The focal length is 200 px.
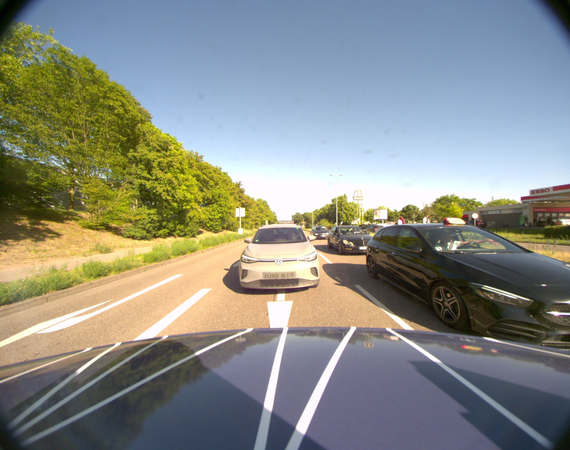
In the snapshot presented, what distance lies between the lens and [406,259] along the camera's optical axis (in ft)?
12.0

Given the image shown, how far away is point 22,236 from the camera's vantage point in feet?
30.8

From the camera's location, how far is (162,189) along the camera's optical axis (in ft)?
46.1

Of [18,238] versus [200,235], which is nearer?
[18,238]

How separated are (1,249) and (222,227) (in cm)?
2433

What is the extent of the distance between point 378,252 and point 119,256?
12.4 m

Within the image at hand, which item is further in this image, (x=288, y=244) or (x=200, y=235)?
(x=200, y=235)

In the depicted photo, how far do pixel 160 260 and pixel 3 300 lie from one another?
4914mm

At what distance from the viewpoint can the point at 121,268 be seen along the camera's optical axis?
22.5 feet

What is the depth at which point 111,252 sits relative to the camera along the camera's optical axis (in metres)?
10.9

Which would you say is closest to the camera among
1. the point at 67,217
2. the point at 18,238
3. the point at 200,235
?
the point at 18,238

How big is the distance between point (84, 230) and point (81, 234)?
861 mm

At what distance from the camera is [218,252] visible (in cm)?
1367

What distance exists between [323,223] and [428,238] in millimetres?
36462

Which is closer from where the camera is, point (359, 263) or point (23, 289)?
point (23, 289)

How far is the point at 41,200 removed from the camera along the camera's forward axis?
443 inches

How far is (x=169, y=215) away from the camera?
55.5 feet

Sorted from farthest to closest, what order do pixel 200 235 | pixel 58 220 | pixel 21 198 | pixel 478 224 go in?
pixel 478 224, pixel 200 235, pixel 58 220, pixel 21 198

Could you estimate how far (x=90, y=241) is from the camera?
11.7 meters

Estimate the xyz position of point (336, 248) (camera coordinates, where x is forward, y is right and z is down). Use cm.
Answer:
(1108, 280, 118)

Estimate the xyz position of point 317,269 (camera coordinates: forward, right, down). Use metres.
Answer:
(4.46, 0.70, 0.95)

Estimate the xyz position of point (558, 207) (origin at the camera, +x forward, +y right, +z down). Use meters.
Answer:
(34.61, 47.07, -3.37)

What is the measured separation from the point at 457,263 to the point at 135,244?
16829 millimetres
